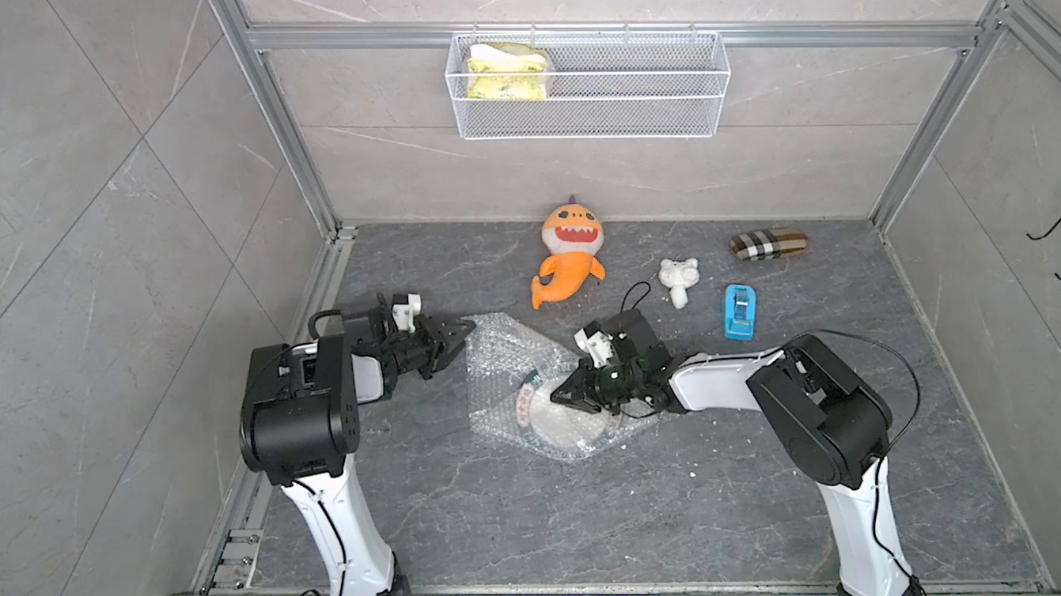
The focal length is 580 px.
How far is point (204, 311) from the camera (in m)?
0.863
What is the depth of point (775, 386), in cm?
56.6
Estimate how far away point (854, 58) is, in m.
0.980
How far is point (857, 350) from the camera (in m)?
1.030
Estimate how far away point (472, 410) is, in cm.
94.6
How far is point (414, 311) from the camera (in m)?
0.967
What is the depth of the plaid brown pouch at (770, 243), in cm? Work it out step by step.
Physical size: about 17.0 cm
Edges: (729, 243), (811, 243)
Size in the image = 811 - 729 = 82 px
Distance = focal length * physical size / size in the image = 580 * 17.0 / 82 = 120.2 cm
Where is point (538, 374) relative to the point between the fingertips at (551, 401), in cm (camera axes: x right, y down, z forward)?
-2.3, -4.3, 0.8
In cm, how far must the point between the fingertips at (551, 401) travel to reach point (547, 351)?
8.2
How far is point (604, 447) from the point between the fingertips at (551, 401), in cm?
11.7
